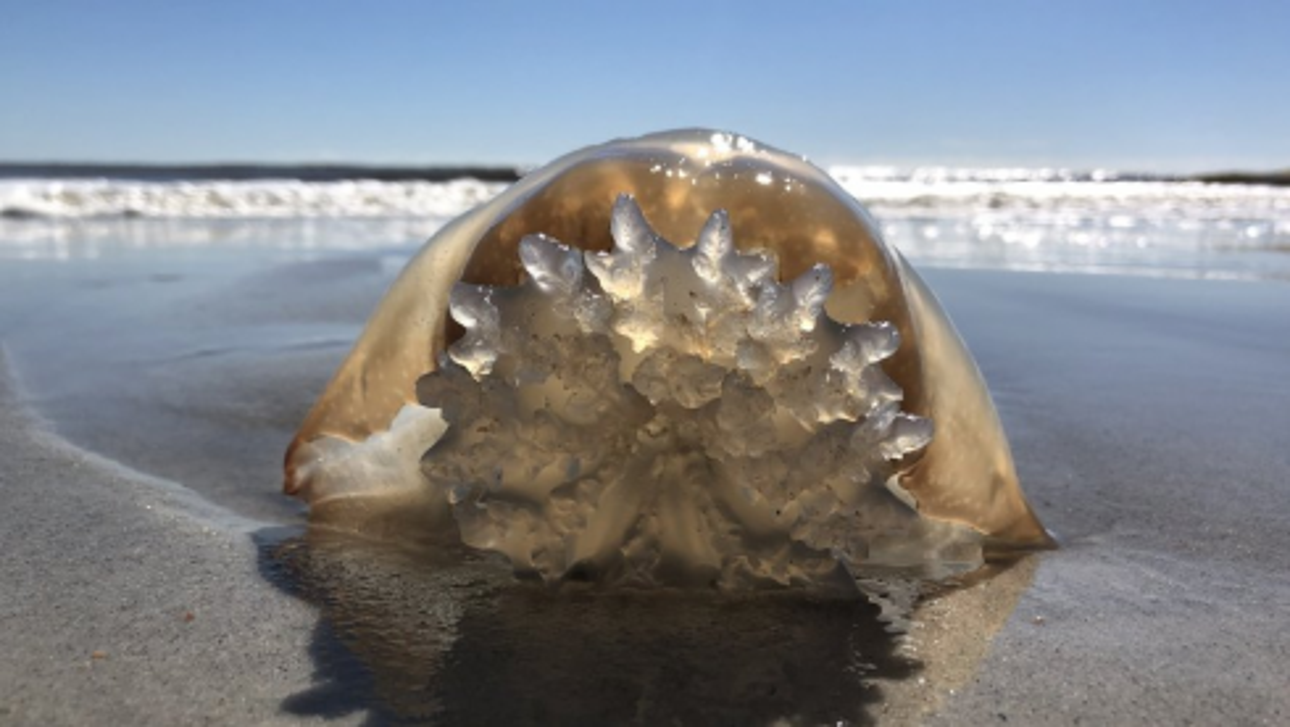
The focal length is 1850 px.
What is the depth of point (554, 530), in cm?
47.2
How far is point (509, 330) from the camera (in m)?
0.460
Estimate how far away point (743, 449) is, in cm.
45.8
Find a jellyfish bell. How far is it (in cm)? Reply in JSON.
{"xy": [664, 383], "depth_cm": 45.6}
